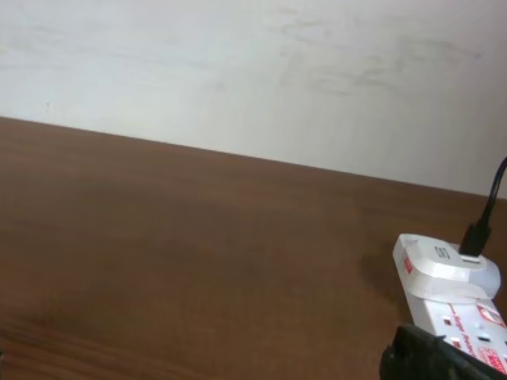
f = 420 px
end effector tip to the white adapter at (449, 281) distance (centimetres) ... 31.0
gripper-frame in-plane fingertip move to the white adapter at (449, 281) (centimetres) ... 20.0 right and 13.1 down
